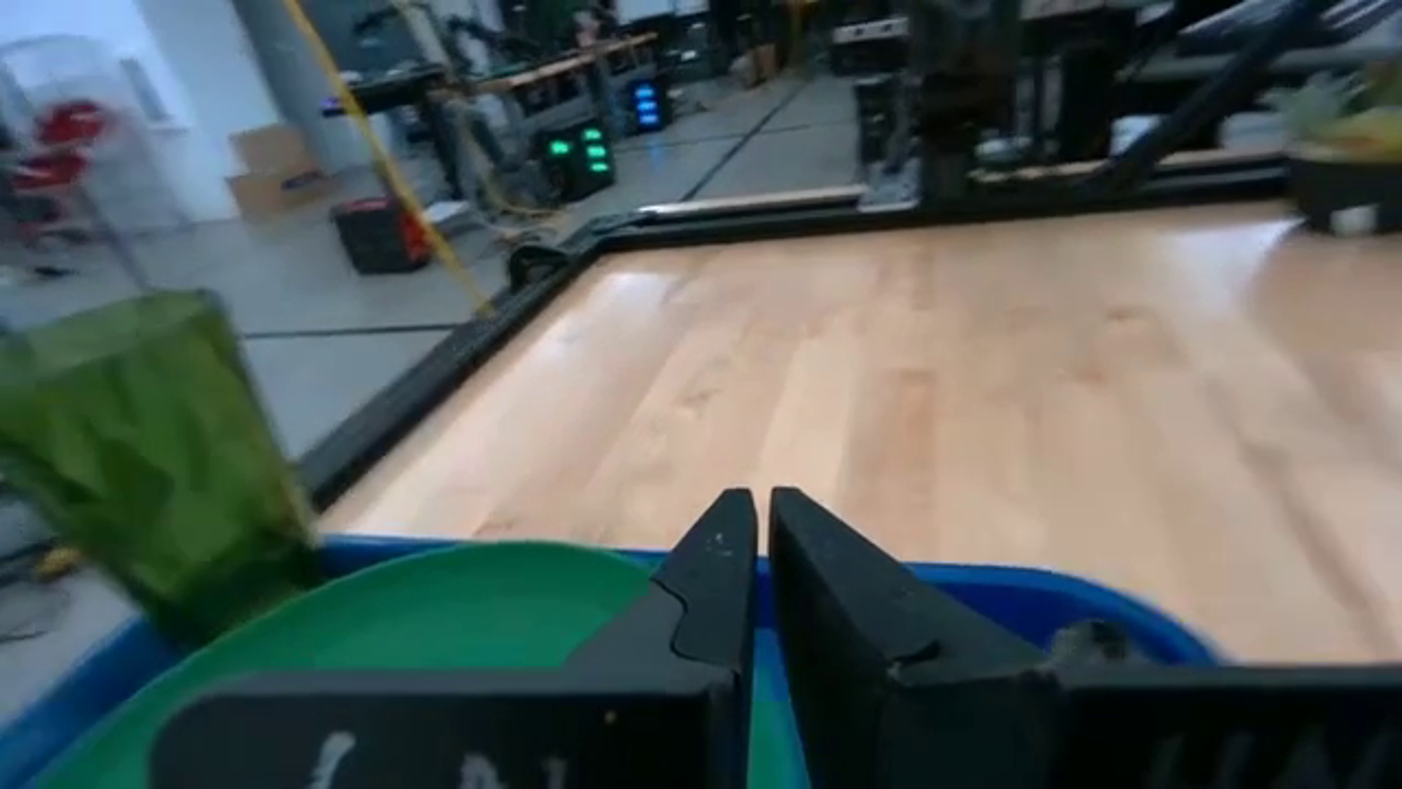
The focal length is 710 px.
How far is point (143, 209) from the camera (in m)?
4.66
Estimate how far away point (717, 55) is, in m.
4.80
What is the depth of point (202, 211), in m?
4.80
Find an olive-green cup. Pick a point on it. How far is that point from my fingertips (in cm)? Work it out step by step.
Where the fingertips would meet: at (772, 525), depth ≈ 11.0 cm
Olive-green cup: at (143, 461), depth ≈ 24.0 cm
Forward = object depth - fingertip depth = 24.0 - 11.0 = 13.0 cm
Right of the fingertips ≈ -20.3 cm
Down from the fingertips ≈ 0.1 cm
Straight-line distance = sqrt(forward^2 + right^2 + down^2) = sqrt(13.0^2 + (-20.3)^2 + 0.1^2) = 24.1 cm
